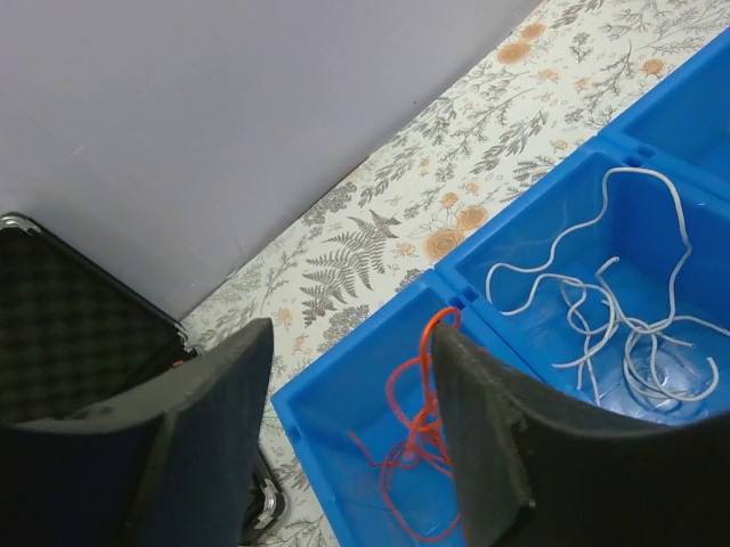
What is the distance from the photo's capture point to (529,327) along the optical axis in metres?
0.376

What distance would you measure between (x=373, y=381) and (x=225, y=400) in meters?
0.267

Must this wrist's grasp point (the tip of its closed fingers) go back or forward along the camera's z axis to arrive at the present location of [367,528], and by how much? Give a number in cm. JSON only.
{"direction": "forward", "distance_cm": 12.9}

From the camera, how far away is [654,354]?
32.7 cm

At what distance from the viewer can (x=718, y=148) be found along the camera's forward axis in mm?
389

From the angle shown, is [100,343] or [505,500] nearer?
[505,500]

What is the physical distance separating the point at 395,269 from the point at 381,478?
20.6cm

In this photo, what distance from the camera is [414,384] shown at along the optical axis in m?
0.389

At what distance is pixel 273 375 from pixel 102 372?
18.6cm

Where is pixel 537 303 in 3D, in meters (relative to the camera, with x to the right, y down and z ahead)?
(0.151, 0.022, 0.371)

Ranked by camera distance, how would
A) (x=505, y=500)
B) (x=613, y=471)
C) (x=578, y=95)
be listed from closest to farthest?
(x=613, y=471) → (x=505, y=500) → (x=578, y=95)

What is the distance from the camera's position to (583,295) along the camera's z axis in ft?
1.156

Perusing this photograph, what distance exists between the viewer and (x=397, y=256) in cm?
48.1

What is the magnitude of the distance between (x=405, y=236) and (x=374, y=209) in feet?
0.203

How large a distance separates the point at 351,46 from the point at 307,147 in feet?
0.395

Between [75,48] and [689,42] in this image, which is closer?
[75,48]

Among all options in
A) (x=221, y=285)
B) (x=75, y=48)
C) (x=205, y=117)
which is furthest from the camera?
(x=221, y=285)

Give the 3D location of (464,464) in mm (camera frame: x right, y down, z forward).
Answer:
(25, 43, 103)

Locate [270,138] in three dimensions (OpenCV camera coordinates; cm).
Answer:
(-9.5, -15.5, 49.6)

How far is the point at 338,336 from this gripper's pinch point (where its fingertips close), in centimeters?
31.7

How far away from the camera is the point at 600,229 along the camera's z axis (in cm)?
35.6

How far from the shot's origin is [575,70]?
1.663ft

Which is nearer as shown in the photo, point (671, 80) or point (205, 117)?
point (671, 80)

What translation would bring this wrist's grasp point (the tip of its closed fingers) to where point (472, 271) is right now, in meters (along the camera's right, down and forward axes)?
(0.086, -0.022, 0.176)

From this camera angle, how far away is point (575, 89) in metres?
0.493

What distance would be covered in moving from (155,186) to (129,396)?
1.393ft

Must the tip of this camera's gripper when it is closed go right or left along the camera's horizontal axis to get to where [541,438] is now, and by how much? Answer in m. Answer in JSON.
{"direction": "right", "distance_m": 0.027}
